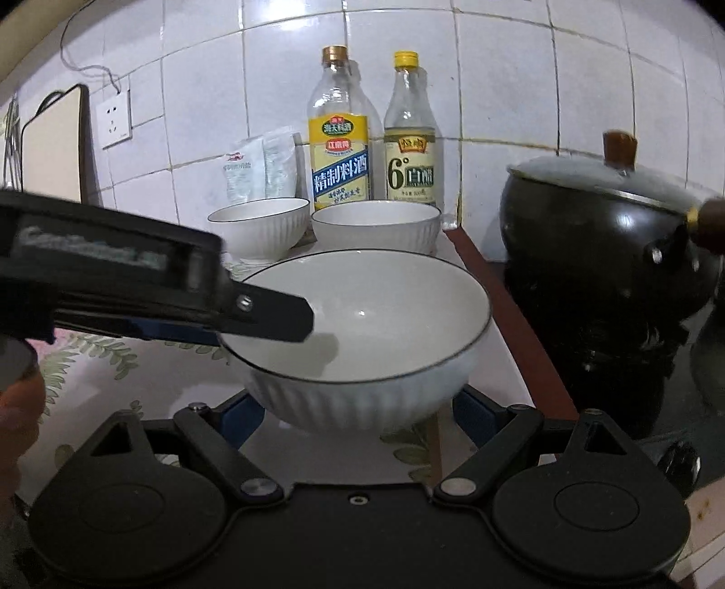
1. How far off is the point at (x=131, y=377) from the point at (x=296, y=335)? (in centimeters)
16 cm
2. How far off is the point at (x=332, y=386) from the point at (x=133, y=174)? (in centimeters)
62 cm
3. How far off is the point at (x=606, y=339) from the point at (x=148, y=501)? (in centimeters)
33 cm
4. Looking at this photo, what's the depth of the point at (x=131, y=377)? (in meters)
0.19 m
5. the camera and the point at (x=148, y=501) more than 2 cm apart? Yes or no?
Yes
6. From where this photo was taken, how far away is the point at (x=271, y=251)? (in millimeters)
357 mm
